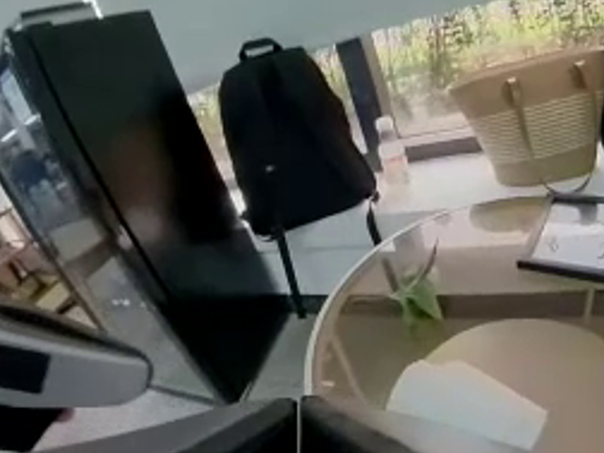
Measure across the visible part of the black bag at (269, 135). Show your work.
Actual span ~ 35.3 cm
Edges: (229, 149), (344, 110)
Span in pixels = sqrt((344 - 229)**2 + (149 - 110)**2) = 121 px
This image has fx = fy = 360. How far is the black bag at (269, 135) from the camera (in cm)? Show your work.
Depth = focal length * actual span / span in pixels = 360 * 35.3 / 121 = 105.0 cm
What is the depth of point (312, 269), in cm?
119.7
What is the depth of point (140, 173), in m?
0.856
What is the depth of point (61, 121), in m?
0.678
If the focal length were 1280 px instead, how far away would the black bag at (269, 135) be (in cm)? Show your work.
Depth = focal length * actual span / span in pixels = 1280 * 35.3 / 121 = 373.4 cm
